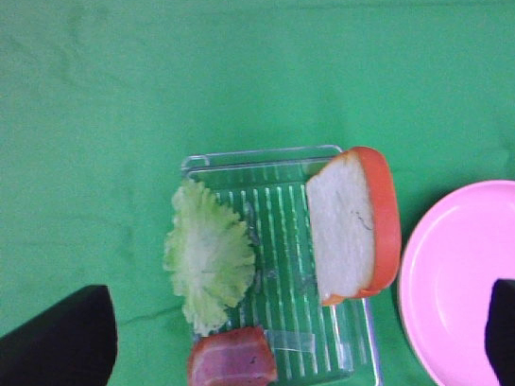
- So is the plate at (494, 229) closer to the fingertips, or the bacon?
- Closest is the bacon.
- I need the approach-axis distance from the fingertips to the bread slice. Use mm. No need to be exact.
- Around 188 mm to go.
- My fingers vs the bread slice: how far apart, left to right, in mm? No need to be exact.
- 37 mm to the right.
